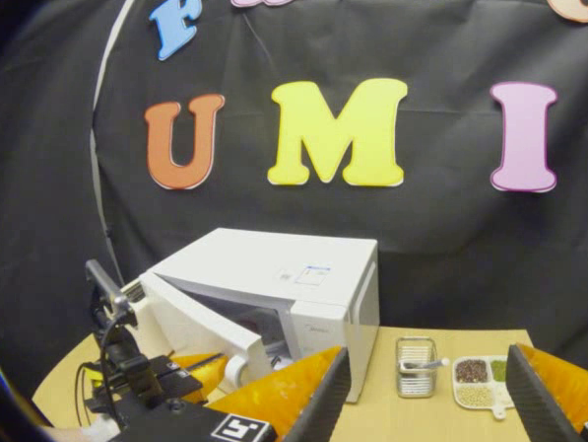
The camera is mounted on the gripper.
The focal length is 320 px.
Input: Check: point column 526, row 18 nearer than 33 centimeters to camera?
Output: No
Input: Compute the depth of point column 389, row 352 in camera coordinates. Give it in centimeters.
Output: 61.5 centimeters
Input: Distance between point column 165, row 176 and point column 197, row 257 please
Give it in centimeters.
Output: 43.8 centimeters
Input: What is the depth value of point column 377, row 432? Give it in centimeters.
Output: 41.4 centimeters
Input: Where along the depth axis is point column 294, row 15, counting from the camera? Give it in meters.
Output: 0.733 meters
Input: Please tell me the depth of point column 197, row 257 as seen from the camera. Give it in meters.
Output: 0.683 meters
